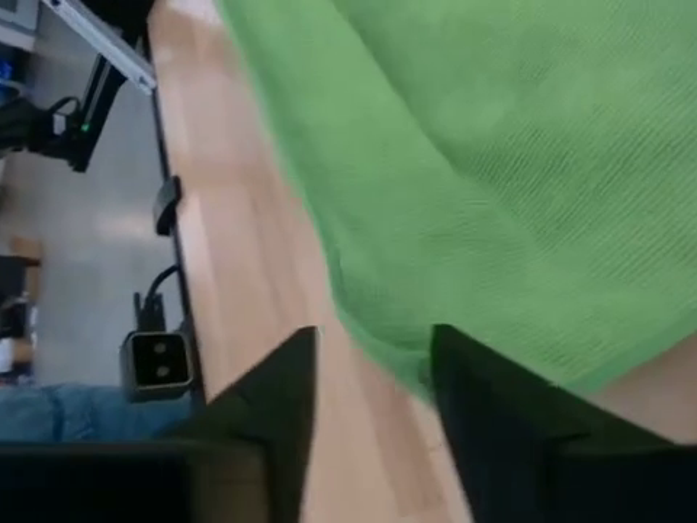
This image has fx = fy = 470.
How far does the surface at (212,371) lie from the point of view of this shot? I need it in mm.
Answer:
342
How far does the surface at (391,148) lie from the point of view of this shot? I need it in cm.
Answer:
21.5
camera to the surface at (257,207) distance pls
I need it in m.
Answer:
0.316
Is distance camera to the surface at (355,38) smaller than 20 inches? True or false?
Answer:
True.
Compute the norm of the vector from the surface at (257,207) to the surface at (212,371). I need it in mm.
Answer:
127
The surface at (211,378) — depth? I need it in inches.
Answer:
13.5
